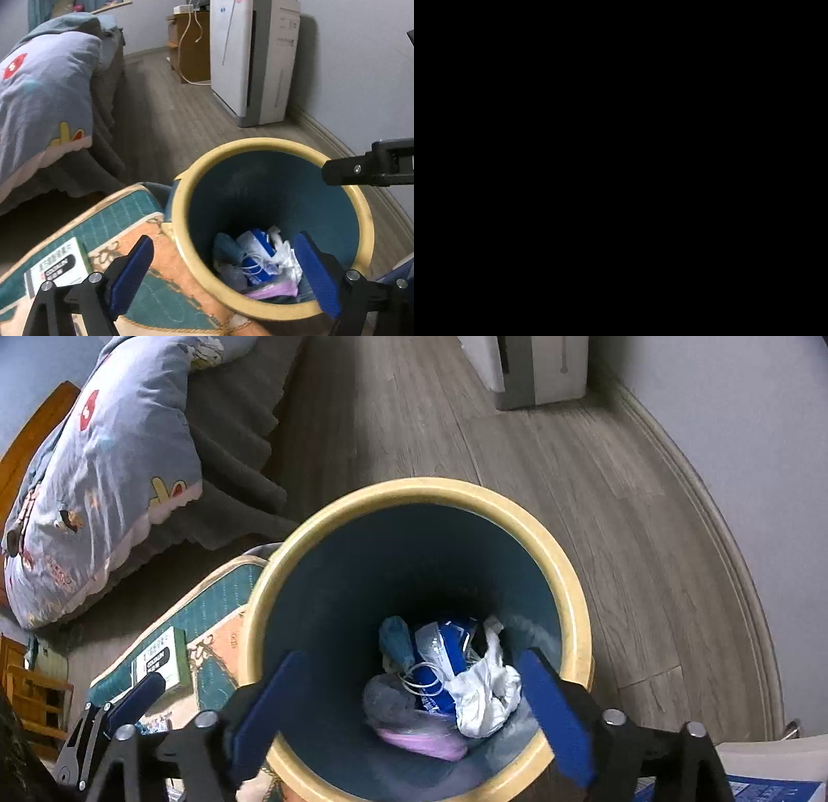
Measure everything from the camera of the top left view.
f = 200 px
Q: Of the teal-and-orange patterned cushion at (174, 320) and point (115, 122), which lies nearer to the camera? Tell me briefly.
A: Pretty sure it's the teal-and-orange patterned cushion at (174, 320).
Q: Checking: how far is point (339, 333) from my camera right now (centimetres)? Tell me briefly.
A: Point (339, 333) sits about 3.3 centimetres away.
Q: At what distance from the camera does point (200, 92) appear (centimetres)? Tell me briefly.
A: Estimated at 111.5 centimetres.
Q: Checking: how far is the teal-and-orange patterned cushion at (174, 320) from point (140, 163) (centimetres)? Tell me briefly.
A: My estimate is 59.0 centimetres.
Q: Depth to point (341, 190), please. In centimetres, please. Tell me briefly.
A: Around 24.1 centimetres.
